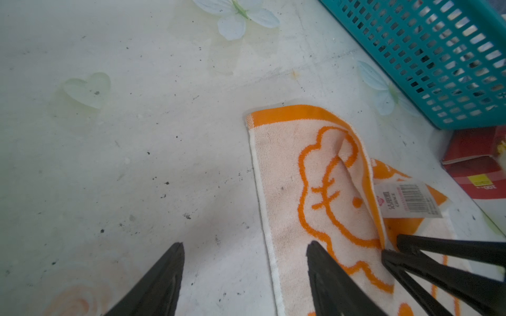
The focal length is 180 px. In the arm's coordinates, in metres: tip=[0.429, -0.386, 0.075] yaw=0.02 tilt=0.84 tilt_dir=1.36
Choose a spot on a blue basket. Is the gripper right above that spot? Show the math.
Blue basket: pixel (436, 43)
Going straight down, the gripper lands at: (227, 243)
Gap right in the picture: about 0.221 m
Gap up in the picture: about 0.190 m
Picture right, in the arm's axes = (cos(yaw), sin(yaw)) = (cos(0.02), sin(0.02)) = (1.000, 0.020)
Picture up, in the arm's axes = (-sin(yaw), cos(yaw)) = (-0.020, 1.000)
Move = gap right * picture right + gap up * picture up = 0.221 * (1.000, 0.020) + 0.190 * (-0.020, 1.000) = (0.217, 0.194) m
Target = tip + move = (0.429, -0.386) + (0.217, 0.194) = (0.646, -0.192) m
Length of the move = sqrt(0.217^2 + 0.194^2) = 0.291 m
Lined up (within 0.02 m)? 0.291 >= 0.02, so no
